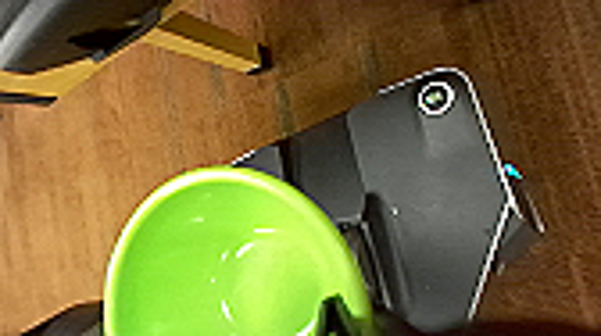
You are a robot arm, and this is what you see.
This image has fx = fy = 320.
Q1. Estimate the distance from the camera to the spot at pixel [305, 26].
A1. Approximately 1.013m

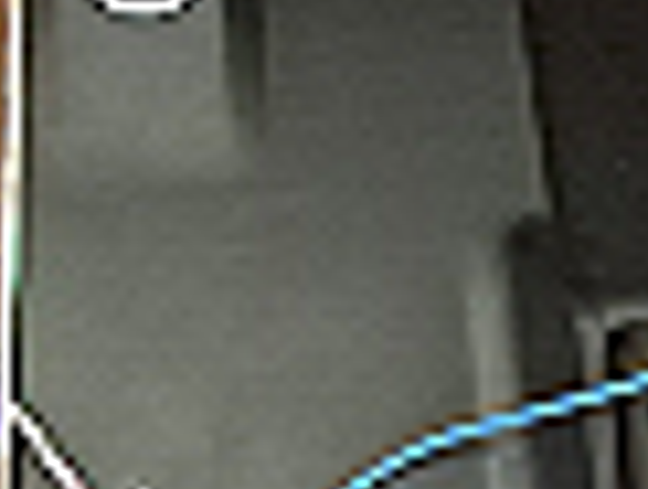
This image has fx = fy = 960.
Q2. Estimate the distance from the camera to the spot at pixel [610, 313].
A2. Approximately 0.426m

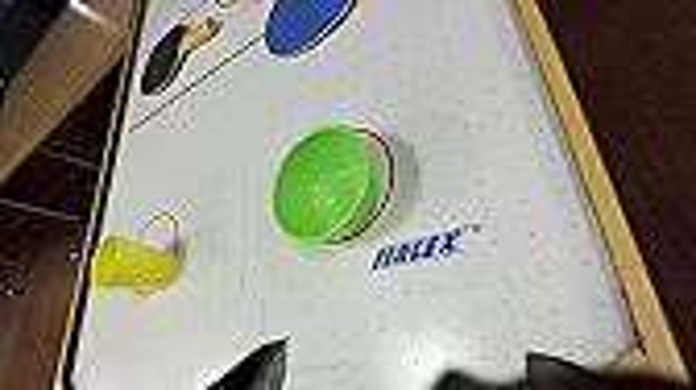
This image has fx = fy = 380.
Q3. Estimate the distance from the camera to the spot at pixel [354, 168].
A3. Approximately 0.371m

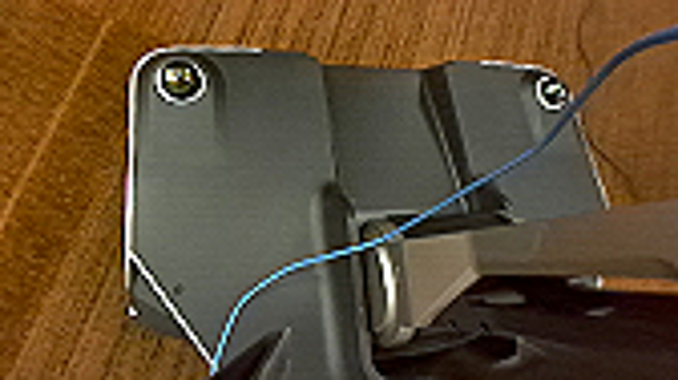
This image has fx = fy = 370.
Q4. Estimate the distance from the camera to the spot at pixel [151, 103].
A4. Approximately 0.401m

